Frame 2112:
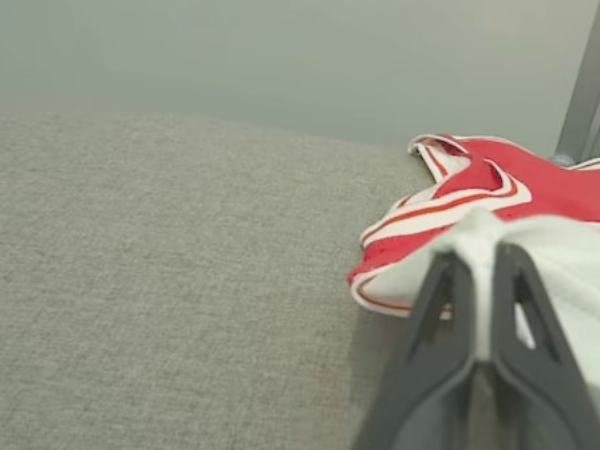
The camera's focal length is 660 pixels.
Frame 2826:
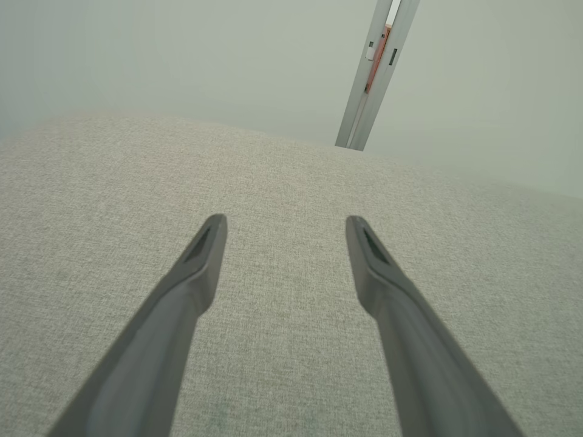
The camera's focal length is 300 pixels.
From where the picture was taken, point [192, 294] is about 3.0 inches away.
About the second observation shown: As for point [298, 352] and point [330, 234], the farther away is point [330, 234].
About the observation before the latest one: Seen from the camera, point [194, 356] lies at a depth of 9.2 inches.
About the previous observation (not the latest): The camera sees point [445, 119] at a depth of 27.1 inches.
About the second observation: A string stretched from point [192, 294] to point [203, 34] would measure 28.9 inches.
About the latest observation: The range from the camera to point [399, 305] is 2.8 inches.
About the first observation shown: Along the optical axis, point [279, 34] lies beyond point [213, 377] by 17.7 inches.
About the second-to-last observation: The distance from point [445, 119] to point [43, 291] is 20.1 inches.
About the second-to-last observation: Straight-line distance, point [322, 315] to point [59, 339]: 3.4 inches.
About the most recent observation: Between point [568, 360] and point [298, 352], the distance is 8.2 inches.
